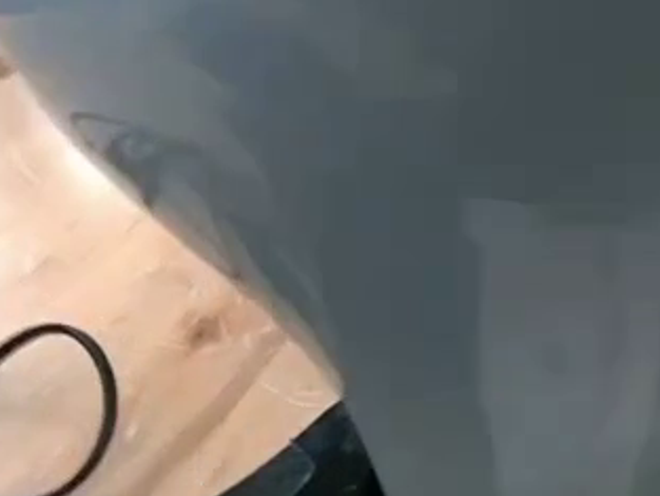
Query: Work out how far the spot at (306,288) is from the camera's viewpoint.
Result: That's 2.5 inches.
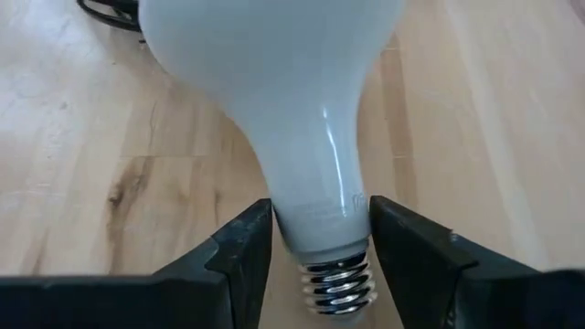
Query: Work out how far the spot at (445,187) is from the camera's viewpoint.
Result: That's 5.3 inches.
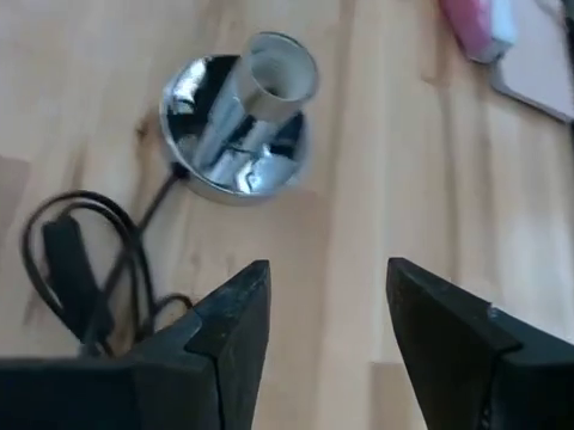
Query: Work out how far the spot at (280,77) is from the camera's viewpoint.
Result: That's 8.2 inches.
